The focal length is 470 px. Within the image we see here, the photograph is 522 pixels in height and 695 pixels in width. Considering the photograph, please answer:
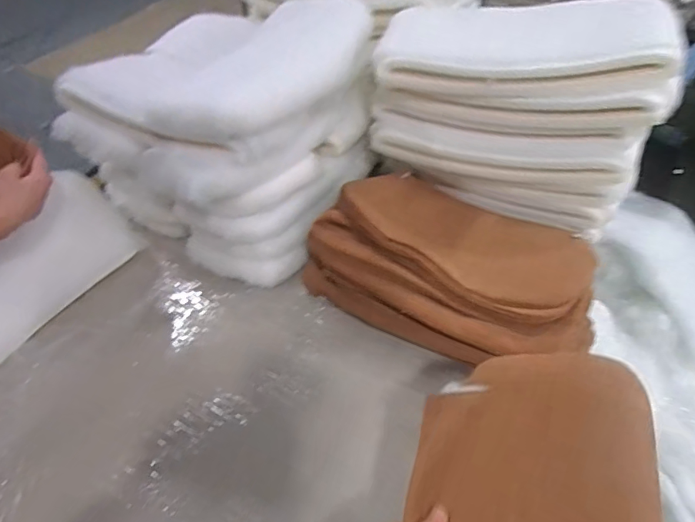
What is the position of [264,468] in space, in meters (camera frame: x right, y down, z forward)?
(-0.123, 0.307, 0.681)

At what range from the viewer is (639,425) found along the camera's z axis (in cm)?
35.3

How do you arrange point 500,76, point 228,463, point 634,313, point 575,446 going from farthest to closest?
1. point 634,313
2. point 500,76
3. point 228,463
4. point 575,446

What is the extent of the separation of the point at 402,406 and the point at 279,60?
2.093 feet

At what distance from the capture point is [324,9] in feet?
3.12

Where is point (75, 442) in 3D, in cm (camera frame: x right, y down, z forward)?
(-42.7, 28.5, 71.6)

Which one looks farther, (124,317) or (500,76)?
(124,317)

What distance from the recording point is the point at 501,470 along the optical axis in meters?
0.41

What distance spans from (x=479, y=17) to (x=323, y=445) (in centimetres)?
79.5

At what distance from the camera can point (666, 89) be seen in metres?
0.73

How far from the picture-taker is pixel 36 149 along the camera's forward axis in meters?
0.78

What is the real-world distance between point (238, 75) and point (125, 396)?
1.883 feet

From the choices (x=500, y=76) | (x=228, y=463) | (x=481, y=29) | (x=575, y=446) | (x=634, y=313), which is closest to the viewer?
(x=575, y=446)

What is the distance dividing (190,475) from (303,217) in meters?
0.50

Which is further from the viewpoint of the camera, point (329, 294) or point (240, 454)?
point (329, 294)

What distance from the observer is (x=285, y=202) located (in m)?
0.87

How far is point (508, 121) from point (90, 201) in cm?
81.7

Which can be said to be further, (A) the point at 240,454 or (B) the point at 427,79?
(B) the point at 427,79

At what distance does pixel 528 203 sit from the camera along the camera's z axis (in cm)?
92.0

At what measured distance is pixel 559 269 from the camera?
77.1 cm

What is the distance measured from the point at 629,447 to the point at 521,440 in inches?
3.31

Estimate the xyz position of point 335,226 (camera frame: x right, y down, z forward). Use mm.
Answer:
(-21, -60, 840)

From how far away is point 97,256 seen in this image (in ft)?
3.24
